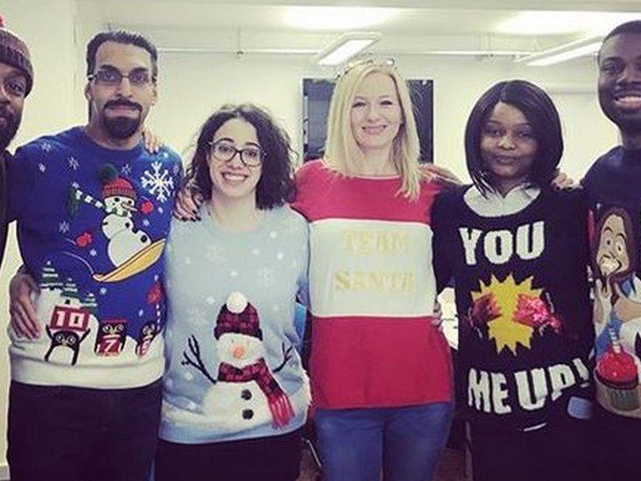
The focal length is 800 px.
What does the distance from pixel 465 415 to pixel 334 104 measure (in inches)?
38.7

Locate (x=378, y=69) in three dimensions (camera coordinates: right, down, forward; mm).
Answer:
(170, -499, 2353)

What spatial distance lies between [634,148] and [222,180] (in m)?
1.11

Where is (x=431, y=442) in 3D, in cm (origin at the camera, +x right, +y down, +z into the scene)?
(31, 57, 226)

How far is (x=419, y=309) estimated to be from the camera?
2289 millimetres

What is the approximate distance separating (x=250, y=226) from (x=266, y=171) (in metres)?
0.17

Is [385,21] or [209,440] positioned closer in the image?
[209,440]

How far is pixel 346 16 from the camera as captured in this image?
7095 mm

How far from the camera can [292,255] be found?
7.21 feet

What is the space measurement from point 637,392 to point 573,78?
289 inches

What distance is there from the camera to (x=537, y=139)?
7.25 feet

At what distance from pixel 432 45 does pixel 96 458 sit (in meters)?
6.83

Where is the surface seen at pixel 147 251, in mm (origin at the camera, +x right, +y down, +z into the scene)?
(-454, 30, 2106)

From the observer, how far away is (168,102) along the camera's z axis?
26.1 ft

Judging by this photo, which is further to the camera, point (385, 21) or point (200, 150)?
point (385, 21)

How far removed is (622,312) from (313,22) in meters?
5.84

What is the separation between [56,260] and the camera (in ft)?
6.78

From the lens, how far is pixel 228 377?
209 cm

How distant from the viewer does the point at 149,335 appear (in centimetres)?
210

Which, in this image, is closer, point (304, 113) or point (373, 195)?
point (373, 195)

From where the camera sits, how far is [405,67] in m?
8.31
